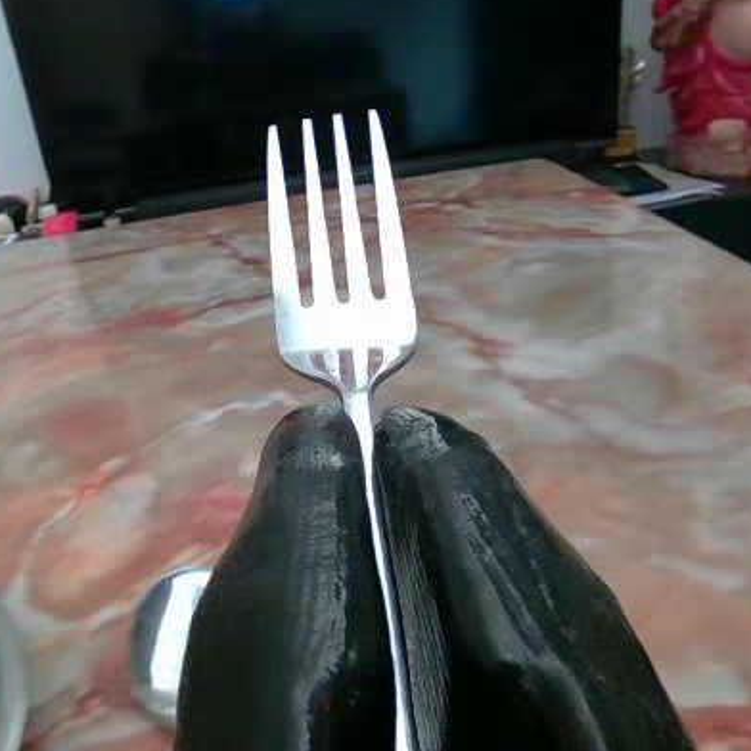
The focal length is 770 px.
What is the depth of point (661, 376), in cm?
39.2
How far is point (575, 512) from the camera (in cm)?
30.7
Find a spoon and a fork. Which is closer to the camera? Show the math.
Spoon: pixel (165, 610), depth ≈ 26.2 cm
Fork: pixel (349, 341), depth ≈ 12.7 cm
Comparison: 12.7 < 26.2
Closer: fork
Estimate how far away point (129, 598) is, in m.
0.305
